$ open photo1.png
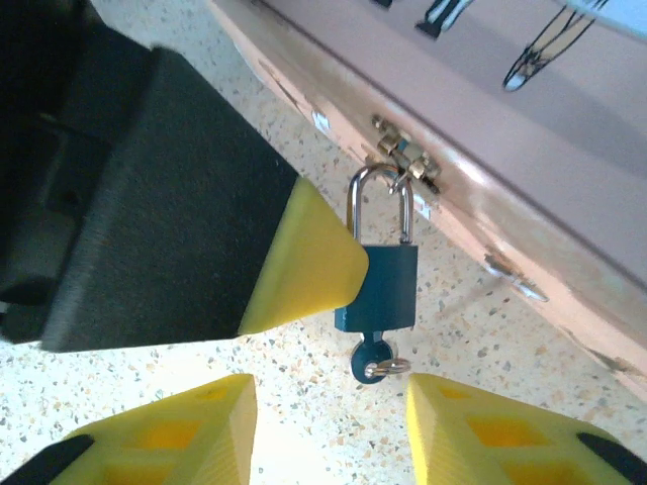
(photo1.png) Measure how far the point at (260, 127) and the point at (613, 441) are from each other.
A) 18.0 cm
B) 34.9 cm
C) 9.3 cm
A)

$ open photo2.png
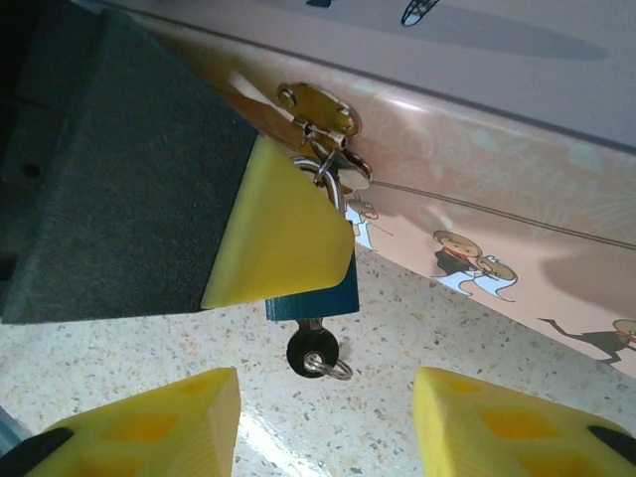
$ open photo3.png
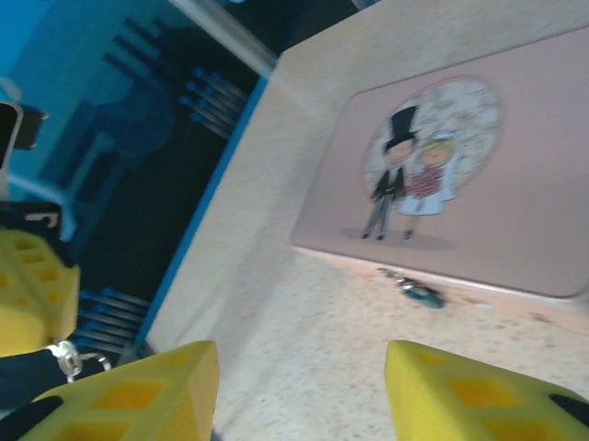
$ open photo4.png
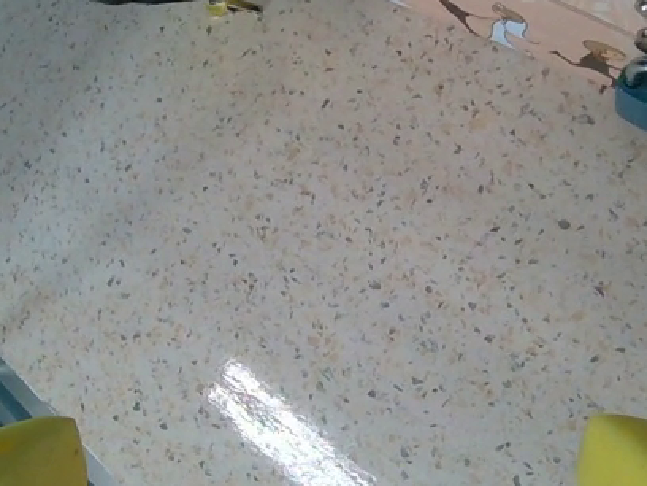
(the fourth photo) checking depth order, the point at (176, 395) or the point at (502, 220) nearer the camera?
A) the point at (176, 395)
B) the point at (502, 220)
B)

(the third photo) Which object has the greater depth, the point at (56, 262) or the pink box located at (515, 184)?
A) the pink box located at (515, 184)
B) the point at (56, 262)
A)

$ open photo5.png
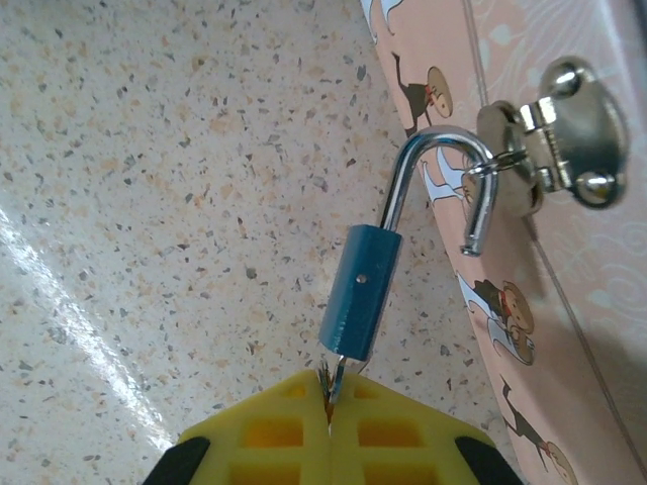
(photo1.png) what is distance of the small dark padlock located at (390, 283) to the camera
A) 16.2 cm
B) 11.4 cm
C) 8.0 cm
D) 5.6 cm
B)

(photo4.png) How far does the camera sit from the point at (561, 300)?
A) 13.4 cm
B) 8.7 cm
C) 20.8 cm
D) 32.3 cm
C)

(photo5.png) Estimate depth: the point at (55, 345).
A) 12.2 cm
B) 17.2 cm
A)

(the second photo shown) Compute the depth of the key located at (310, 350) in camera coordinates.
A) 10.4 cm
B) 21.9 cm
A)

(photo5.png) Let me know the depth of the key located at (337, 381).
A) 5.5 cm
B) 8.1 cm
B)

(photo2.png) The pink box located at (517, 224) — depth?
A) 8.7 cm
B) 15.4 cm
A)

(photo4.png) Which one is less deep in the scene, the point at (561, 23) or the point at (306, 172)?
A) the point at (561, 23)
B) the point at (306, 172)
A)

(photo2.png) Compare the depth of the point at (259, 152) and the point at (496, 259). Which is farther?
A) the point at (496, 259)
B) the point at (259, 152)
A)

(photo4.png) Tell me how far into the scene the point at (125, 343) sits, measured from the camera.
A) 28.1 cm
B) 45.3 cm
A)

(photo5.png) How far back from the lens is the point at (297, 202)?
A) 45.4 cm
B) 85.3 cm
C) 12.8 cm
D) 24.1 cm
C)

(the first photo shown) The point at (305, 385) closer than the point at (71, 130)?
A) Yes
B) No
B)

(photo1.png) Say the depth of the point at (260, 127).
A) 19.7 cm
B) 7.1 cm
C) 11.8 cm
A)

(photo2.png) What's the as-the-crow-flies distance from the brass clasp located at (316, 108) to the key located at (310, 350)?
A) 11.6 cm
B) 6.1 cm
B)

